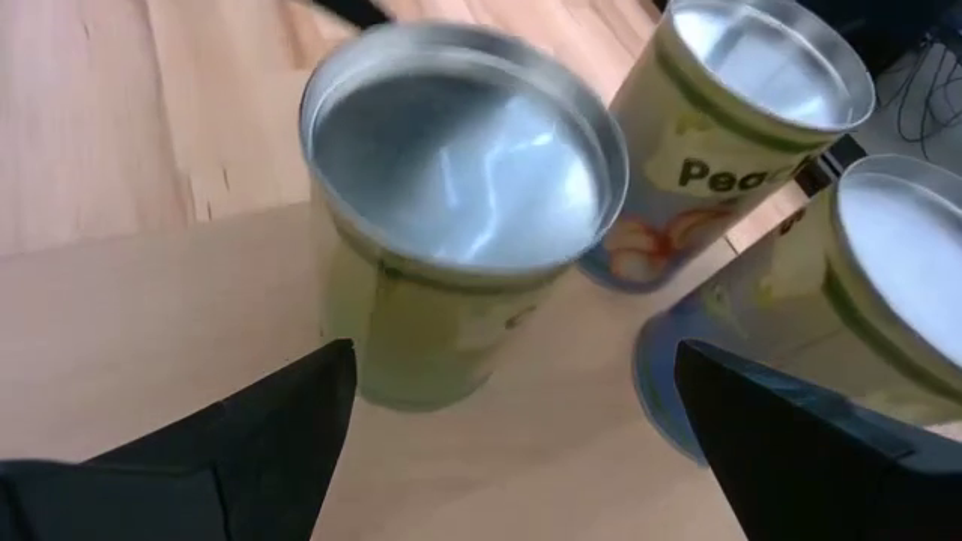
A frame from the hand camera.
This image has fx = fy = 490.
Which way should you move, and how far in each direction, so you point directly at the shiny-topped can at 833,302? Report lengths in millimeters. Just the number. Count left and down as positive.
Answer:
(-73, -10)
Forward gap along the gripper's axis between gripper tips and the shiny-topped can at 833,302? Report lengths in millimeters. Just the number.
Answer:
8
